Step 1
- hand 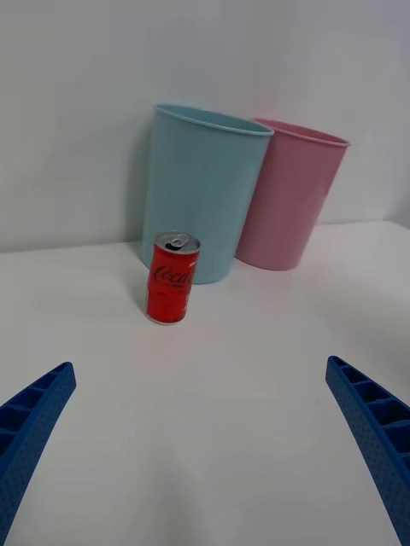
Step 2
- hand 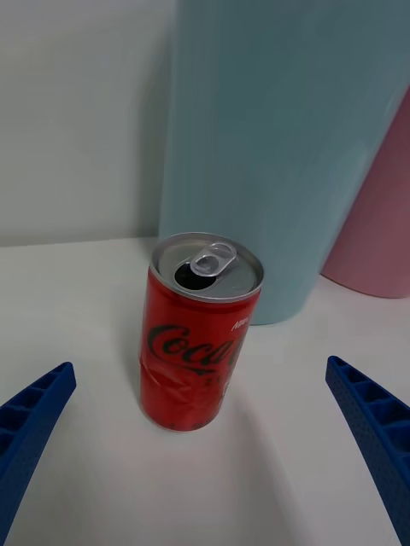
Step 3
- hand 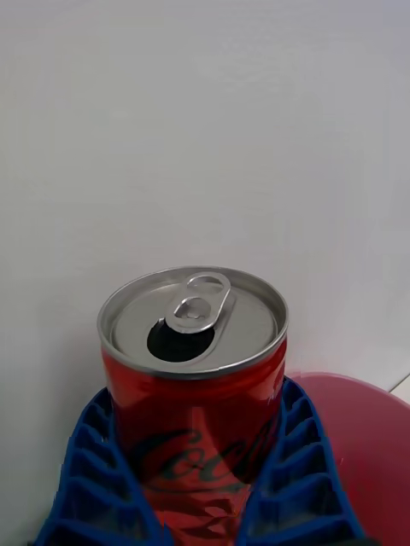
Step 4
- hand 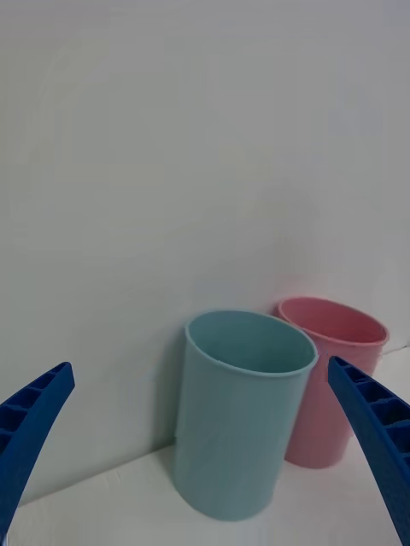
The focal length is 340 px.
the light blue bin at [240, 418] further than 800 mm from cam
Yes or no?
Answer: no
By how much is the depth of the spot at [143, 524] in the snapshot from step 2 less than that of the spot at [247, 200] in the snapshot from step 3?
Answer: 48 mm
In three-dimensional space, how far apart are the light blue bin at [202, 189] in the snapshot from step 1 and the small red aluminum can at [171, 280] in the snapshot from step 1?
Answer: about 128 mm
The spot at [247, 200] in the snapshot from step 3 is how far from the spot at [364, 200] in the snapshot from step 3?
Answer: about 143 mm
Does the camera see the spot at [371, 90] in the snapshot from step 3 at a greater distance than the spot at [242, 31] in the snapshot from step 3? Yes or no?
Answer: yes
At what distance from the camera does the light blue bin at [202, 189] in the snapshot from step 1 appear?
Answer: about 423 mm
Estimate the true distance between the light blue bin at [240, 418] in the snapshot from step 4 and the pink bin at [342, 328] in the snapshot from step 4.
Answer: about 304 mm
